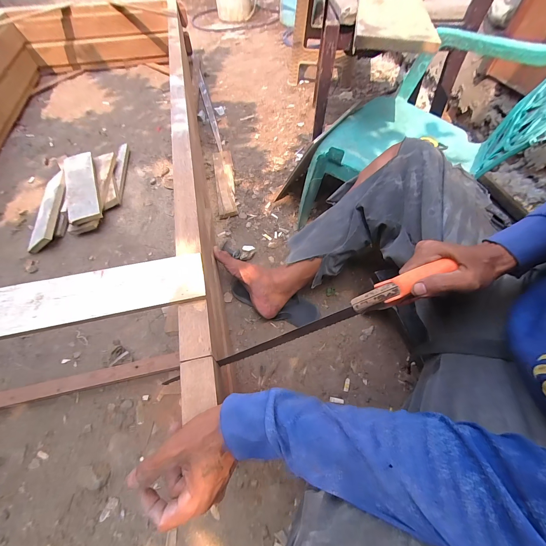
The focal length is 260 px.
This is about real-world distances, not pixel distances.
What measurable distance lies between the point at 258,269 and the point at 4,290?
0.474 meters

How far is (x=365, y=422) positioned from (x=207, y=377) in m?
0.208

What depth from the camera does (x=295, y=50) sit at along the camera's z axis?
1231mm

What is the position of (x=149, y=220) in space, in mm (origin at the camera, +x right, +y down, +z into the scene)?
(-418, -178, 896)

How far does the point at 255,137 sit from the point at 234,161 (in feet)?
0.599

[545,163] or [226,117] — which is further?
[226,117]

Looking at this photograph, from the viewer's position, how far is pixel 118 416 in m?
0.596

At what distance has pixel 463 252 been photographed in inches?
13.22

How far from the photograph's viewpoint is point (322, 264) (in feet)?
2.090

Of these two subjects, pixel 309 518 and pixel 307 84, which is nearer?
pixel 309 518

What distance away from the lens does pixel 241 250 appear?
824 millimetres

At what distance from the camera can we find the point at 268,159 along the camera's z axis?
3.494 feet

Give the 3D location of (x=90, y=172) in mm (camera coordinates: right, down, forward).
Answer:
(-612, -336, 891)

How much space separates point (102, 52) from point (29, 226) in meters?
1.014

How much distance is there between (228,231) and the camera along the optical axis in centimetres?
86.9

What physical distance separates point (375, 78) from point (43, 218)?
160.1 centimetres

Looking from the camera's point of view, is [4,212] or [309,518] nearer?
[309,518]

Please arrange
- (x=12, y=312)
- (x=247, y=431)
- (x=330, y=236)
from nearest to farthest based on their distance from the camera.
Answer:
(x=247, y=431)
(x=12, y=312)
(x=330, y=236)

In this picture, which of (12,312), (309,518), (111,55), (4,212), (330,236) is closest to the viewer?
(309,518)

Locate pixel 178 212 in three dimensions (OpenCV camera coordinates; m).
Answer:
(-0.190, -0.122, 0.532)

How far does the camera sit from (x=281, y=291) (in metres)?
0.676

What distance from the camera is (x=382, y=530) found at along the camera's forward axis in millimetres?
208

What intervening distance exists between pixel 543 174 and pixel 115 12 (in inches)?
71.58
